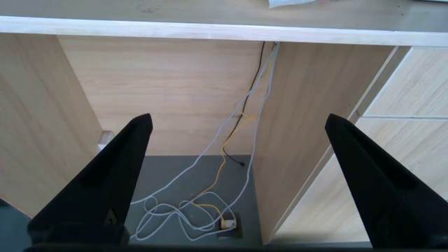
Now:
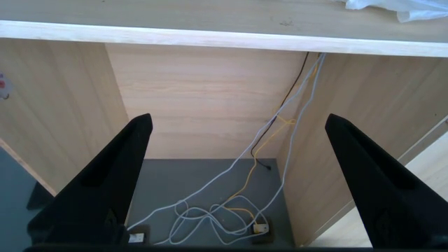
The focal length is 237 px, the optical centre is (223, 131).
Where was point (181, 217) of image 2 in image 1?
[149, 213]
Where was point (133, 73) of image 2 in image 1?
[92, 69]
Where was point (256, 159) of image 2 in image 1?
[228, 156]
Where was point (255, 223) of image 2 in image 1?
[222, 219]
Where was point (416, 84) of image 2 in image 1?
[338, 73]
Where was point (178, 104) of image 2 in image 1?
[142, 100]
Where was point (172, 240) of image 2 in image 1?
[138, 236]
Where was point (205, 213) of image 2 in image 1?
[173, 209]
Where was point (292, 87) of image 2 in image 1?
[253, 81]
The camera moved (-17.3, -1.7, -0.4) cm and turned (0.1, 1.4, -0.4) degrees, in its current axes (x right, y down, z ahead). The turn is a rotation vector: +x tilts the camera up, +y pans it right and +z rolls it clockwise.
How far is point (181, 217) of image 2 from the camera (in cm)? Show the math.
In image 1: (149, 213)
Lens distortion: small
With the camera's turn undone = (149, 213) rotated by (-0.1, -1.4, 0.4) degrees = (142, 214)
Disparity in x = 142 - 181 = -39 px
Pixels from centre = 142 - 223 = -81 px
Depth = (focal length · move right - pixels from centre · move ahead) / disparity = (237 · (-17.3) - (-81) · (-0.4)) / (-39) = (-4100.1 - 32.4) / (-39) = -4132.5 / (-39) = 106.0 cm
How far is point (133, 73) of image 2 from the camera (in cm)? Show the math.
In image 1: (92, 69)
Lens distortion: small
With the camera's turn undone = (92, 69) rotated by (-0.1, -1.4, 0.4) degrees = (85, 68)
Disparity in x = 85 - 133 = -48 px
Pixels from centre = 85 - 223 = -138 px
Depth = (focal length · move right - pixels from centre · move ahead) / disparity = (237 · (-17.3) - (-138) · (-0.4)) / (-48) = (-4100.1 - 55.2) / (-48) = -4155.3 / (-48) = 86.6 cm
